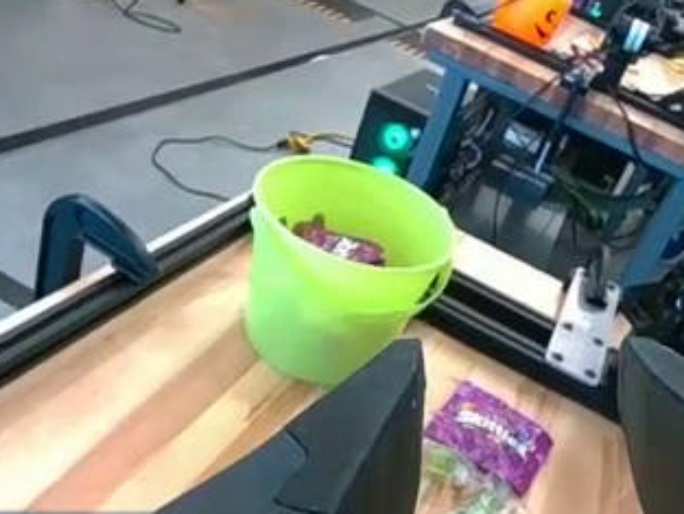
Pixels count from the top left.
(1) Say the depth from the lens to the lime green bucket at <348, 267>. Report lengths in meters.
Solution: 0.44 meters
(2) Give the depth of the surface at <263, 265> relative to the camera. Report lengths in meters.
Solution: 0.47 meters
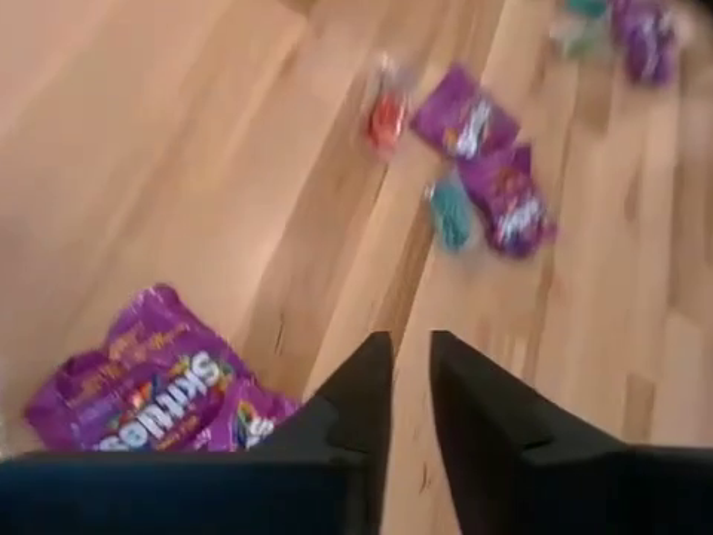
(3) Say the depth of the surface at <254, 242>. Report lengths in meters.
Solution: 0.26 meters
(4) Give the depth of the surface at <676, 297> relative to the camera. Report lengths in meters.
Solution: 0.39 meters
